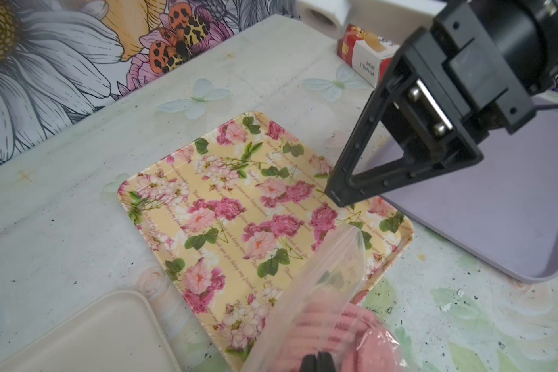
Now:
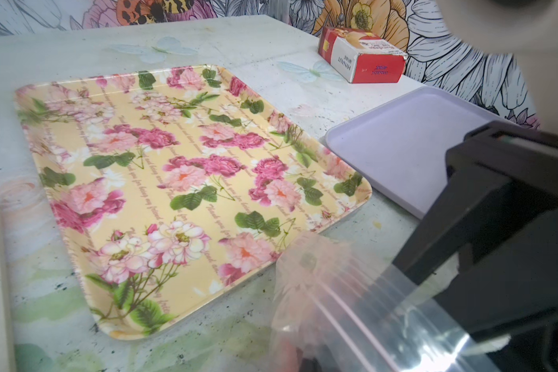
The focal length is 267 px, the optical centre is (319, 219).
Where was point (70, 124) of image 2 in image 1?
[162, 209]
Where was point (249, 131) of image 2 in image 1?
[297, 180]
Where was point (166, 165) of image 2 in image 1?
[243, 235]
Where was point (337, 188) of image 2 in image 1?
[382, 226]
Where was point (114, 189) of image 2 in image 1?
[213, 267]
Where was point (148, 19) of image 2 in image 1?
[175, 58]
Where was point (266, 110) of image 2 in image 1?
[306, 153]
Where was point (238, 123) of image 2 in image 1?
[286, 172]
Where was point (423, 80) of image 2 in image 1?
hidden
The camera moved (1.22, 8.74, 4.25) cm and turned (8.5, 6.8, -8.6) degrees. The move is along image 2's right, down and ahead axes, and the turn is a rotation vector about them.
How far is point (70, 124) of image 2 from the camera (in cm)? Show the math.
In image 1: (162, 209)
Lens distortion: small, but non-square pixels can throw off triangulation
Estimated depth ≈ 25.0 cm
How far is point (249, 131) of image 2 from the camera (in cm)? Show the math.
In image 1: (297, 180)
Lens distortion: small, but non-square pixels can throw off triangulation
Estimated depth ≈ 29.3 cm
